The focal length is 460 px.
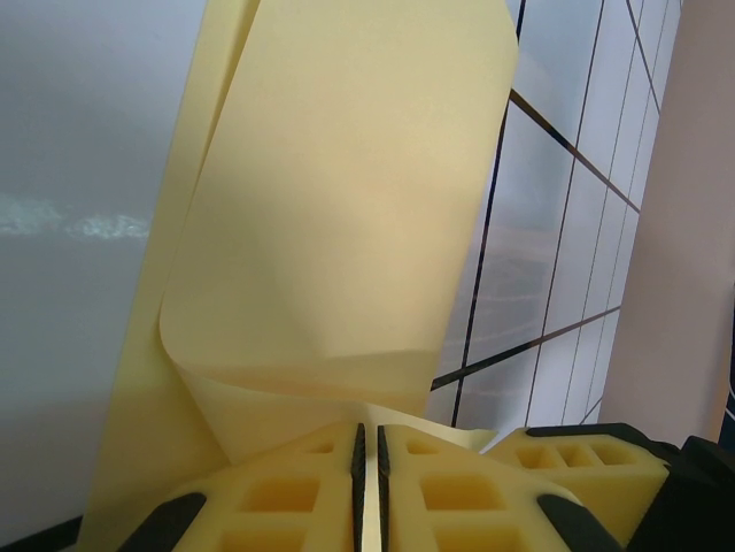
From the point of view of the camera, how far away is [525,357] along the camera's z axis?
227 mm

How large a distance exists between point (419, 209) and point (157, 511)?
0.295 ft

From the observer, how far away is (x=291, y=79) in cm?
8.0

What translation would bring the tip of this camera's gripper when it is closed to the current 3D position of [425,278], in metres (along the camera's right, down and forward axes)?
(0.016, -0.034, 0.037)

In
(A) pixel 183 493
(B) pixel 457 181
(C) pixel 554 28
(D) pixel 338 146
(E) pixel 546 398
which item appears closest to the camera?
(A) pixel 183 493

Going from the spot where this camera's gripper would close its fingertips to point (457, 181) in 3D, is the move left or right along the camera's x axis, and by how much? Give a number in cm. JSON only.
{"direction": "right", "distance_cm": 2.6}

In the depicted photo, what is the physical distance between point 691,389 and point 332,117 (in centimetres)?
56.9

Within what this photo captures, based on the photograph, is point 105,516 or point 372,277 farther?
point 372,277

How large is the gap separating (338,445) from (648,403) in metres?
0.56

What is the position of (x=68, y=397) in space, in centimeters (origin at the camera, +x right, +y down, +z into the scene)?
(-4.0, 1.6, 6.0)

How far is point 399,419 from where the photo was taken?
111 mm

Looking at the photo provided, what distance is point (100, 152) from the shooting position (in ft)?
0.19

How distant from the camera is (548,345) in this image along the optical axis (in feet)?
0.85

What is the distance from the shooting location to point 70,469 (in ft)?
0.20

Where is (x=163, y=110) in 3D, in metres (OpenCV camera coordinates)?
(-0.028, -0.024, 0.063)

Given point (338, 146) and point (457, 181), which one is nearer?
point (338, 146)

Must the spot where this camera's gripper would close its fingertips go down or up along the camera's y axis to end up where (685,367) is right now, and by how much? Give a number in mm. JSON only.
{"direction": "down", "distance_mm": 64}

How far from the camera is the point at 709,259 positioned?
48.6cm

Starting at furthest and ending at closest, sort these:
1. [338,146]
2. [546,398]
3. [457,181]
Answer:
[546,398], [457,181], [338,146]

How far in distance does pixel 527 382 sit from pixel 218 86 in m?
0.22

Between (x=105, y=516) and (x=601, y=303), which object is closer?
(x=105, y=516)

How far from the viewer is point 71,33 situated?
53 mm

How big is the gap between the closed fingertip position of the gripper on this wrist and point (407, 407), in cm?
4.3

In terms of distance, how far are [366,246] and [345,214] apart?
0.038 feet

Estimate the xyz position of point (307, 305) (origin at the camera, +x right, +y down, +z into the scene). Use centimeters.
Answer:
(-1.2, 0.5, 9.4)

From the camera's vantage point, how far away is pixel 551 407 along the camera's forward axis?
0.973ft

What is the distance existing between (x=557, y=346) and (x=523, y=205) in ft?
0.42
